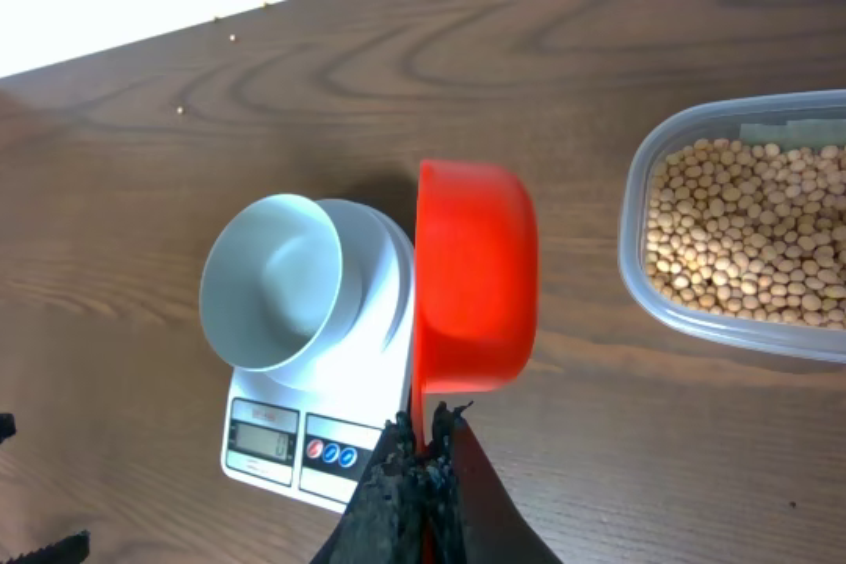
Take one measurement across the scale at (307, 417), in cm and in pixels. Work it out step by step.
Physical size ≈ 21.5 cm
Edge pixels: (270, 490), (399, 229)
Size in the image = √((399 - 270)² + (490 - 229)²) = 291 px
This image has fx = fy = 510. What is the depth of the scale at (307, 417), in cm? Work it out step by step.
Depth = focal length × physical size / size in the image = 510 × 21.5 / 291 = 37.7 cm
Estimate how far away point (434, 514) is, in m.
0.068
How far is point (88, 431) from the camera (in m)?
0.500
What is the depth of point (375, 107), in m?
0.440
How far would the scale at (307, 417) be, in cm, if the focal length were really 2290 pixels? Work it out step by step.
Depth = focal length × physical size / size in the image = 2290 × 21.5 / 291 = 169.2 cm
